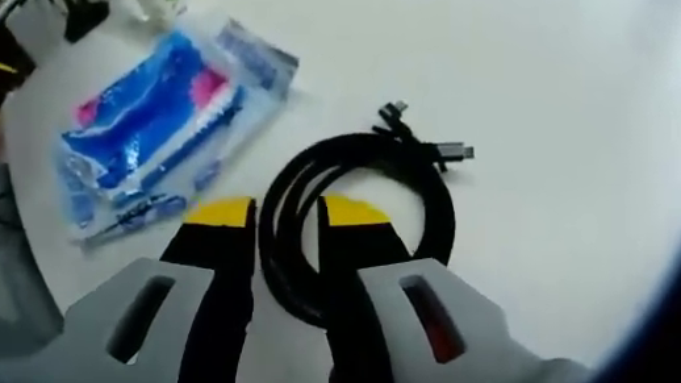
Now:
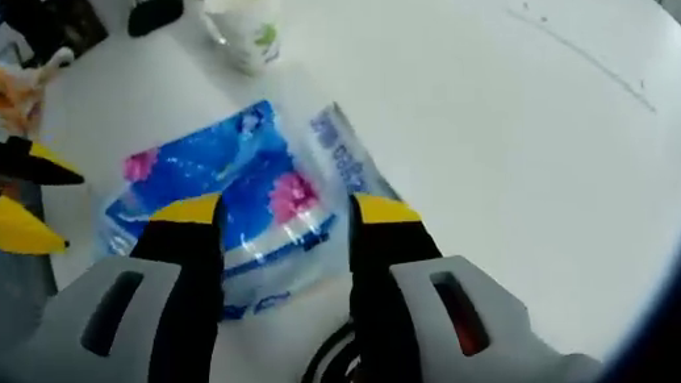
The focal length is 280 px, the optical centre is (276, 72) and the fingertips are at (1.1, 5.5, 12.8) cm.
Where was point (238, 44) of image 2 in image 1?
[152, 3]
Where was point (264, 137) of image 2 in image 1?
[179, 55]
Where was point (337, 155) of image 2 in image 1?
[237, 49]
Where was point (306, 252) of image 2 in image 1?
[227, 126]
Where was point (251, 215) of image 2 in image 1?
[176, 110]
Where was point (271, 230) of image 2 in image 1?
[195, 116]
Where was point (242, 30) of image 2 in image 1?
out of view
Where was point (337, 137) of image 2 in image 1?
[235, 38]
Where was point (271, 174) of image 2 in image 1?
[188, 76]
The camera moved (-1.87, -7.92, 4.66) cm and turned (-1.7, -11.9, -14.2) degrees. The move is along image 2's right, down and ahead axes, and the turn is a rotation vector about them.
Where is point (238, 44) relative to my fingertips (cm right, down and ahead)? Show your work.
In image 1: (152, 3)
Lens distortion: too large to triangulate
Estimated depth ≈ 23.7 cm
Right of the camera ≈ -3.3 cm
Down from the camera ≈ -2.5 cm
Offset = (right, down, depth) − fingertips = (-3.3, -2.5, 23.7) − (1.1, 5.5, 12.8) = (-4.4, -8.0, 10.9) cm
Would closing now pinch that exact spot? no
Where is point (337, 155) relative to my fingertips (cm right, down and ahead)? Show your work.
In image 1: (237, 49)
Lens distortion: small
With the camera's turn undone = (237, 49) rotated by (1.7, 11.9, 14.2) degrees = (303, 39)
Disparity in y = 39 − 155 = -116 px
Pixels from centre = 39 − 72 = -33 px
Depth = (focal length × move down − pixels from centre × move ahead) ÷ disparity = (280 × (-7.92) − (-33) × 4.66) ÷ (-116) = (-2217.6 − (-153.78)) ÷ (-116) = -2063.82 ÷ (-116) = 17.8 cm
Right of the camera ≈ 4.0 cm
Down from the camera ≈ 5.5 cm
Offset = (right, down, depth) − fingertips = (4.0, 5.5, 17.8) − (1.1, 5.5, 12.8) = (2.9, 0.0, 5.0) cm
Would closing now pinch that exact spot? no
